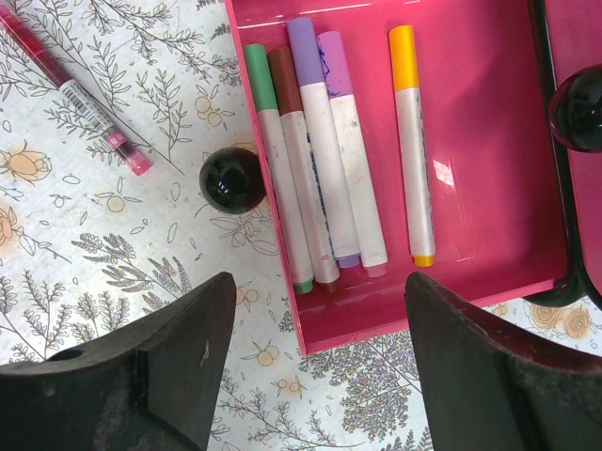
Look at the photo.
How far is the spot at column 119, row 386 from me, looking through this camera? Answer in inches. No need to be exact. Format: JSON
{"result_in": 3}

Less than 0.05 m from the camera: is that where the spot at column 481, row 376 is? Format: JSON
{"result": false}

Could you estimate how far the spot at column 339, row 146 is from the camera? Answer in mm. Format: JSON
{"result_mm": 203}

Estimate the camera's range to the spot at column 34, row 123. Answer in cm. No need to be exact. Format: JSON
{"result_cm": 22}

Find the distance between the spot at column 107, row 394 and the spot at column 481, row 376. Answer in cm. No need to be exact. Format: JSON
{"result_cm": 7}

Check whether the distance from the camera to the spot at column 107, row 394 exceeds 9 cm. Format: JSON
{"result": false}

